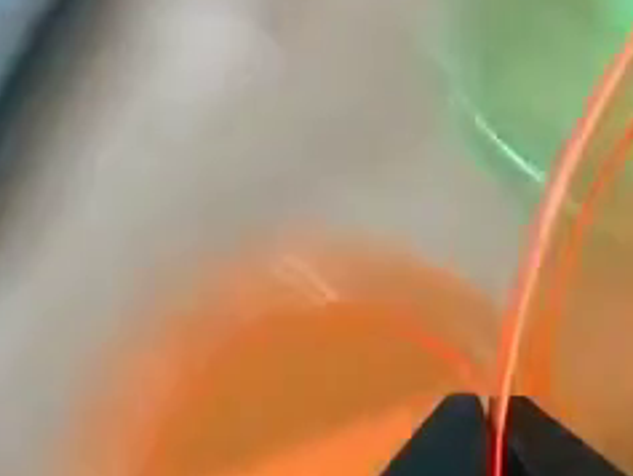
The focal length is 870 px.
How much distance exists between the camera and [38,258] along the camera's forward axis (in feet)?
1.023

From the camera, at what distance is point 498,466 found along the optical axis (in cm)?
8.6

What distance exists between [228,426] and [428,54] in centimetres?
15.6

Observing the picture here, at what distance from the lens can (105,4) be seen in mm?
411

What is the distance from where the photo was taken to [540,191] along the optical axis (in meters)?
0.302

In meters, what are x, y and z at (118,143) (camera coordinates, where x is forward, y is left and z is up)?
(0.379, 0.081, 0.039)

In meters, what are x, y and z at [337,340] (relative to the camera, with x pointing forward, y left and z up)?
(0.288, -0.008, -0.034)

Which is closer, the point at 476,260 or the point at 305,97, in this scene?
the point at 476,260

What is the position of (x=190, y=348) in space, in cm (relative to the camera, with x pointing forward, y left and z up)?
(29.3, 4.1, -3.7)

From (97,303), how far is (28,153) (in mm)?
107

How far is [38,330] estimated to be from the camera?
30.1cm

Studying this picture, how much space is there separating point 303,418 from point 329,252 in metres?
0.058

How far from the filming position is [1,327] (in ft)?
0.993

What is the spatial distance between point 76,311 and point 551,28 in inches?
7.96

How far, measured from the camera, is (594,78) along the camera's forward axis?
12.49 inches

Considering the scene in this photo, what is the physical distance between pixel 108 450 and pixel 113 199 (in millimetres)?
90

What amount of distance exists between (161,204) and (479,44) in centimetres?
13.3

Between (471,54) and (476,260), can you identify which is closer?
(476,260)

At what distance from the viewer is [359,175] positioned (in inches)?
12.32

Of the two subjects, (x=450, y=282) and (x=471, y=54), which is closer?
(x=450, y=282)

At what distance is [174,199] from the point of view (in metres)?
0.317
